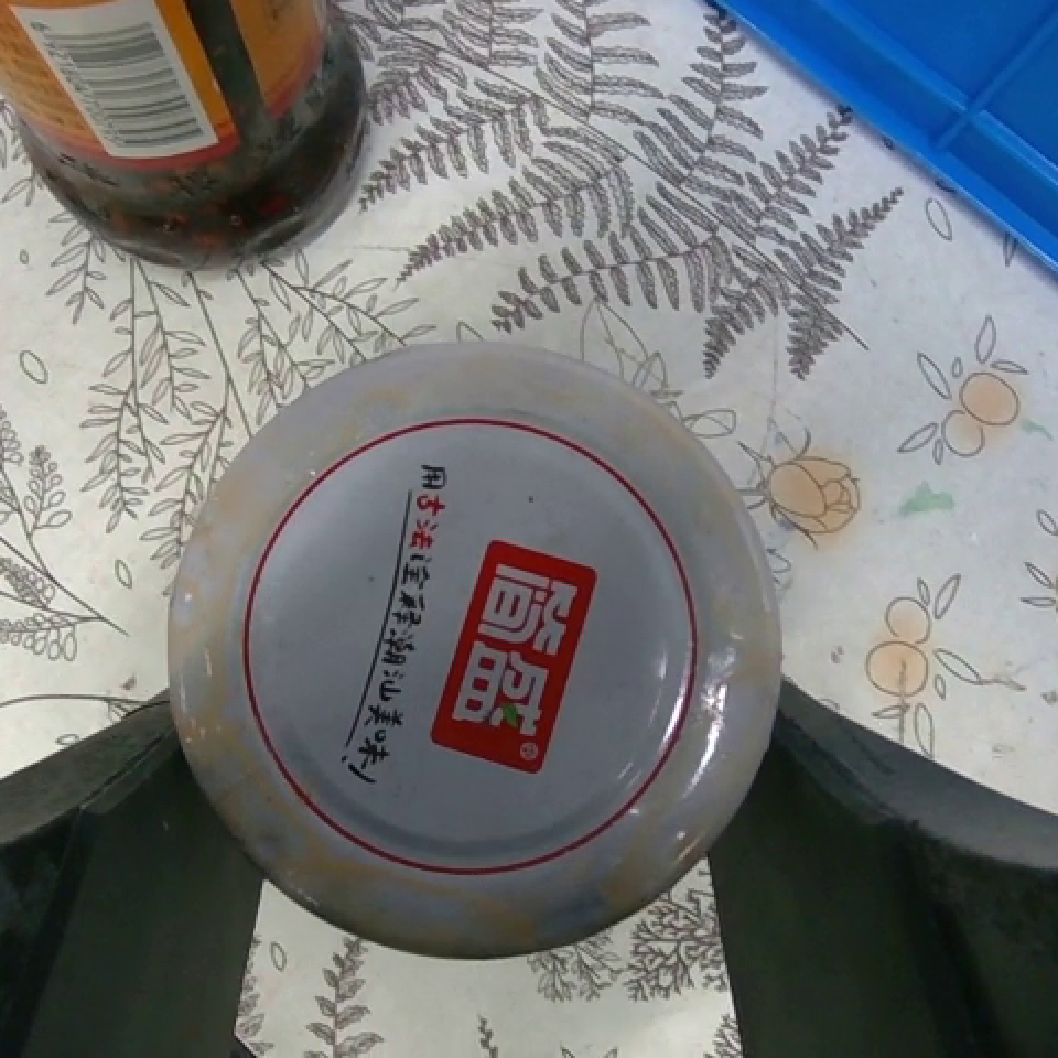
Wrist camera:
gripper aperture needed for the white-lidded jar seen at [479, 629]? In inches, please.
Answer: About 2.4 in
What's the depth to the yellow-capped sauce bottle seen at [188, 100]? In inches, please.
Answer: About 5.6 in
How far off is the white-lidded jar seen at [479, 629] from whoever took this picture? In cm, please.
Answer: About 9.2 cm
